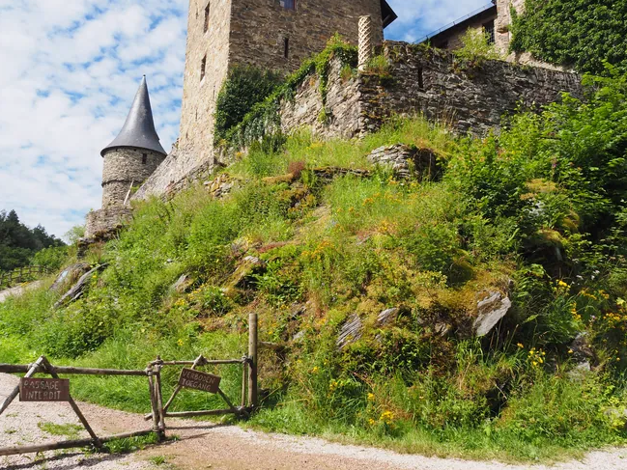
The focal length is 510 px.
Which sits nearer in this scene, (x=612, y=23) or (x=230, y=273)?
(x=230, y=273)

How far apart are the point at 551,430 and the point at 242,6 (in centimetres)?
1743

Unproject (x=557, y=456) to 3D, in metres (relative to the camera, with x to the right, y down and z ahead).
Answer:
(2.21, 2.00, 4.52)

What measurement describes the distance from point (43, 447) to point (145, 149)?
27735mm

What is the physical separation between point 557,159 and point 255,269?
5.27 metres

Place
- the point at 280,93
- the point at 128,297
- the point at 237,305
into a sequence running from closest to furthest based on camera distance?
the point at 237,305 → the point at 128,297 → the point at 280,93

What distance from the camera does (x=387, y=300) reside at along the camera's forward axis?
19.2 ft

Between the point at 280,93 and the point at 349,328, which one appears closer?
the point at 349,328

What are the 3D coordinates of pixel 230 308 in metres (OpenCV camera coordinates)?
(-1.18, 1.04, 7.19)

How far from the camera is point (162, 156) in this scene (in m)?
30.4

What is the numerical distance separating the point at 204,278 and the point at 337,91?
19.8 feet

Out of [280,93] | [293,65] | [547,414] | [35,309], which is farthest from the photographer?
[293,65]

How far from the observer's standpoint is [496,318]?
18.4 feet

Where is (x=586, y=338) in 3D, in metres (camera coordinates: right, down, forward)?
(3.31, 1.25, 6.05)

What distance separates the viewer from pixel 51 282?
12639 millimetres

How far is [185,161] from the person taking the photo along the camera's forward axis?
19.5 meters

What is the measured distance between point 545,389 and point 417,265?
1.95 meters

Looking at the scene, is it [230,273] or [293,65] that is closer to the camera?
[230,273]

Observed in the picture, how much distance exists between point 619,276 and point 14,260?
161 ft

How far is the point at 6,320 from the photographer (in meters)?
11.2

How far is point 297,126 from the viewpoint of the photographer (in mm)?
13195

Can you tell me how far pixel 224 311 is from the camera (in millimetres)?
7183

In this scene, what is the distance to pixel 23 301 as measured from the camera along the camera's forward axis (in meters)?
12.2
